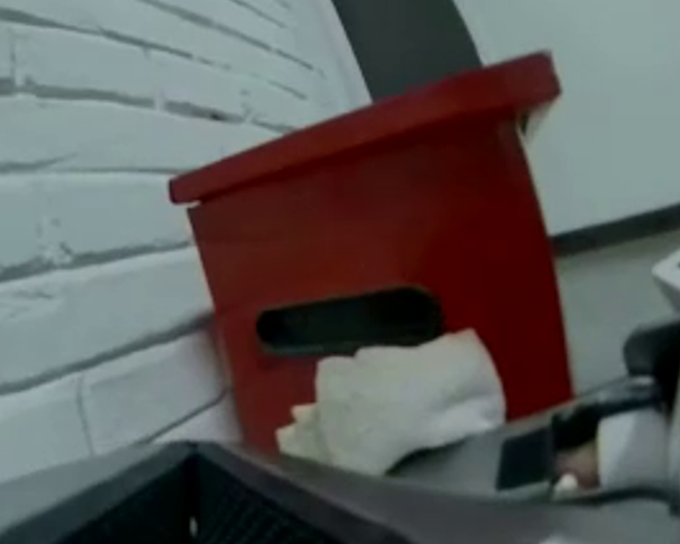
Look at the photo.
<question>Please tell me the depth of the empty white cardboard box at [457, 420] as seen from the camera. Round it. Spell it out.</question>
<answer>Can't see any empty white cardboard box.</answer>
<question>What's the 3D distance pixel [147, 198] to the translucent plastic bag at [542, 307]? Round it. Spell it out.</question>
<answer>Translucent plastic bag not visible.</answer>
<question>Checking: how far is pixel [245, 476] from my camera right now? Round it. Spell it out.</question>
<answer>Nine centimetres.</answer>
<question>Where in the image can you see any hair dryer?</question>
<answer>Not found.</answer>
<question>I'd like the distance from the camera to the box at [391, 234]. Round it. Spell it out.</question>
<answer>Eighteen centimetres.</answer>
